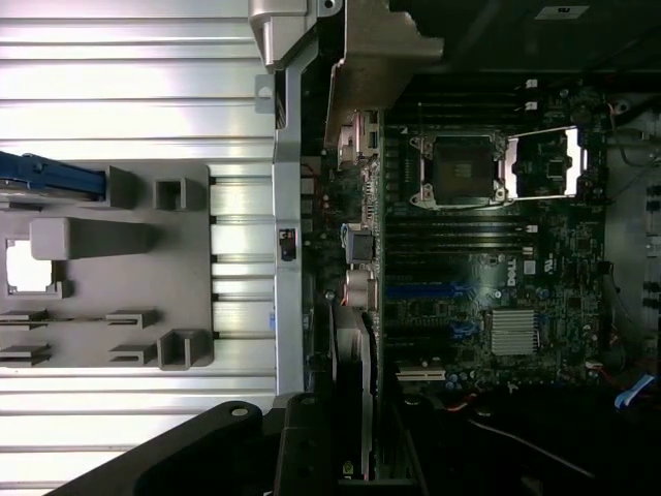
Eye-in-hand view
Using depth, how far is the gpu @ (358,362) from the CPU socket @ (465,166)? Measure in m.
0.313 metres
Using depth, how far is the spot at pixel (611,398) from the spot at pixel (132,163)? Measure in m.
0.524 metres
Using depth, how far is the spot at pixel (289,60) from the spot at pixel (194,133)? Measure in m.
0.190 metres
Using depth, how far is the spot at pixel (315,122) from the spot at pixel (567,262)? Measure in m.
0.283 metres
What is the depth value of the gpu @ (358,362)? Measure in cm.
12.9 centimetres
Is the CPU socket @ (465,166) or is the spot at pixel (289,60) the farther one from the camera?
the CPU socket @ (465,166)
